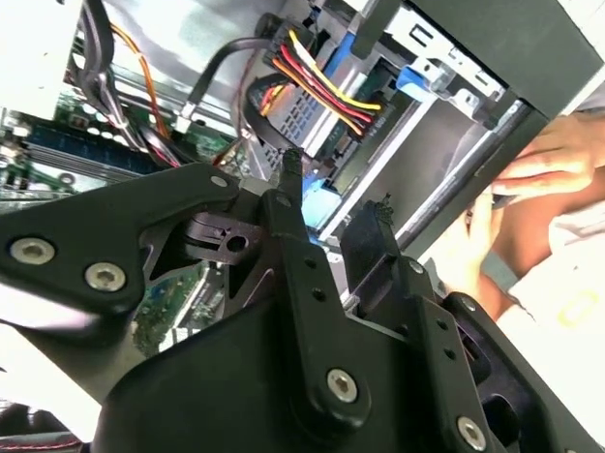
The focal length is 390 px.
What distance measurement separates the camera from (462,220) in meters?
0.459

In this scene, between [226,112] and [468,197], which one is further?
[226,112]

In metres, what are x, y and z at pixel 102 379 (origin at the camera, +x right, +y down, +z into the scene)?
(-0.032, 0.025, 0.061)

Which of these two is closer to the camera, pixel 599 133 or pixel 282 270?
pixel 282 270

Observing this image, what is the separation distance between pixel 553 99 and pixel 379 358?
18.9 cm

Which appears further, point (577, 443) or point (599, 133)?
point (599, 133)

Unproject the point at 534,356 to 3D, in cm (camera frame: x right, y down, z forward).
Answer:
(39.6, 22.2, 65.2)

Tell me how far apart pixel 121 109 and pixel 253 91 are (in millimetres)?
87

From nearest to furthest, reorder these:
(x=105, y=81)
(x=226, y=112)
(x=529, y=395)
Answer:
(x=529, y=395), (x=105, y=81), (x=226, y=112)

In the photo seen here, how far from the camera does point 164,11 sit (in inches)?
10.53

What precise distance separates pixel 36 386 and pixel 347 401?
0.167 ft

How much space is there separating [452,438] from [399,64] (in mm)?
161

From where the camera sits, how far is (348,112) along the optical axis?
18.5cm

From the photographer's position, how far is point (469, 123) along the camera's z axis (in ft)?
0.779

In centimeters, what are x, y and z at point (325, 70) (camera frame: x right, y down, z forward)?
(1.3, -9.0, 22.1)

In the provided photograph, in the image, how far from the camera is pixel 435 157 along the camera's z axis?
0.255m

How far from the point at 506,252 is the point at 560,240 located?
0.448ft

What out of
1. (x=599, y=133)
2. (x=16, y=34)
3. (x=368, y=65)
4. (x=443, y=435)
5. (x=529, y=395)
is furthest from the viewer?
(x=599, y=133)

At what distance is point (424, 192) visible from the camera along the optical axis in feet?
0.820

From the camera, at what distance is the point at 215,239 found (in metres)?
0.102

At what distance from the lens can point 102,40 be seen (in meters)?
0.160

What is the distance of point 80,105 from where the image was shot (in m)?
0.273

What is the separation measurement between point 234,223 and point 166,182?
0.77 inches
